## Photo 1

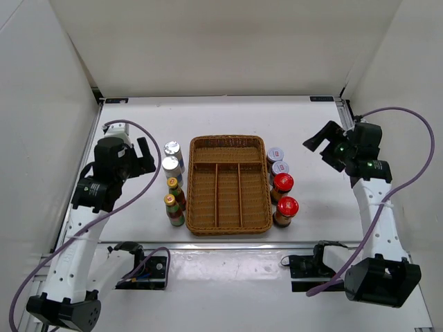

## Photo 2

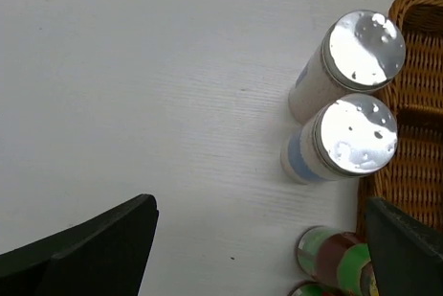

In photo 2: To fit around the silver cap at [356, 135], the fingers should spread 5.9 cm.
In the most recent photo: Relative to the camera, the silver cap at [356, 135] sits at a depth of 25.7 cm.
